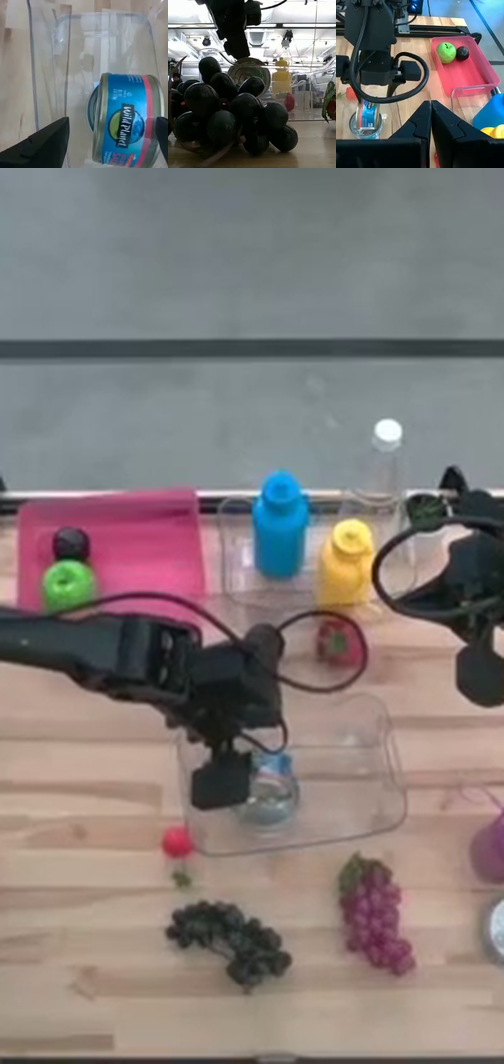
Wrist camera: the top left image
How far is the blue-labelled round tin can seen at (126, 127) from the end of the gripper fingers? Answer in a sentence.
The distance separating the blue-labelled round tin can seen at (126, 127) from the fingertips is 0.011 m.
